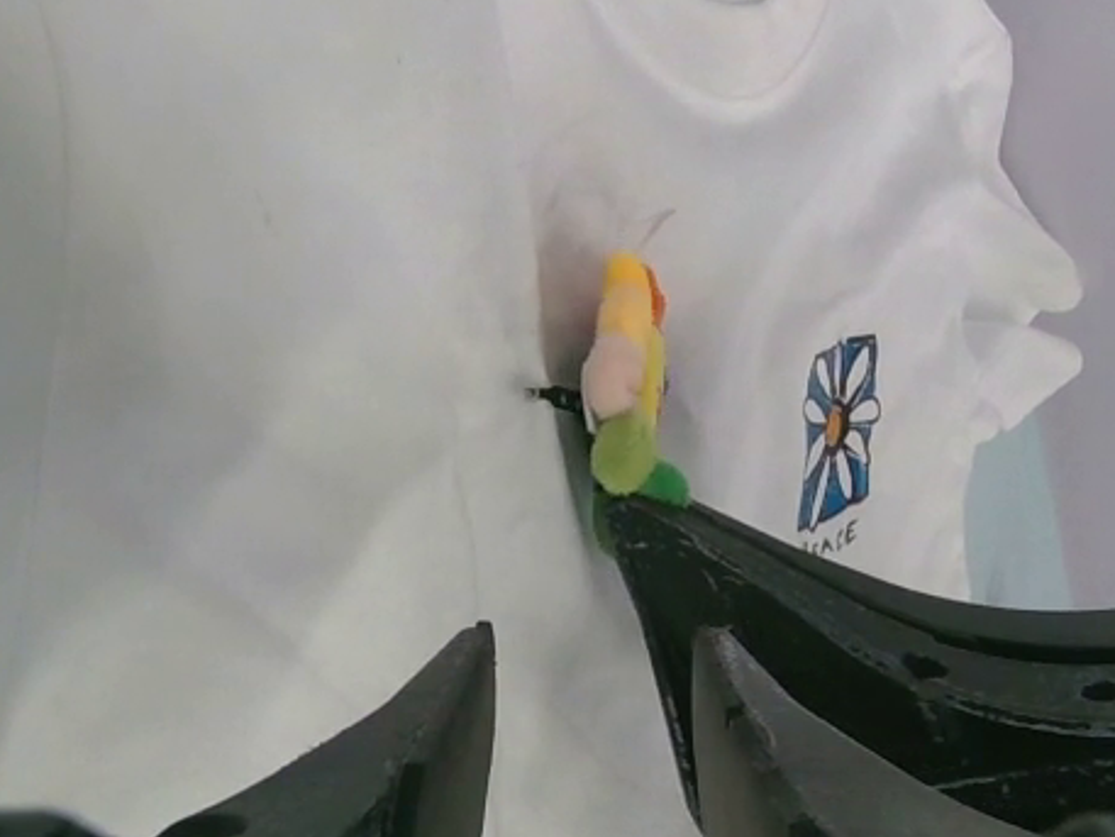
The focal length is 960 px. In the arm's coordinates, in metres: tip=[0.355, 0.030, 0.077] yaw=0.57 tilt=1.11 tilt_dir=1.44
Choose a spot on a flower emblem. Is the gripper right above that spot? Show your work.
Flower emblem: at (840, 396)
Where the gripper would land: (330, 605)
Offset right in the picture: about 0.248 m
Offset up in the picture: about 0.044 m
Picture right, in the arm's axes = (cos(yaw), sin(yaw)) = (cos(0.57), sin(0.57)) = (0.842, 0.540)
Picture up, in the arm's axes = (-sin(yaw), cos(yaw)) = (-0.540, 0.842)
Move = offset right * picture right + offset up * picture up = 0.248 * (0.842, 0.540) + 0.044 * (-0.540, 0.842) = (0.185, 0.171) m
New position = tip + move = (0.355, 0.030) + (0.185, 0.171) = (0.540, 0.201) m
Length of the move = sqrt(0.185^2 + 0.171^2) = 0.252 m
Lined up (within 0.02 m)? 0.252 >= 0.02, so no
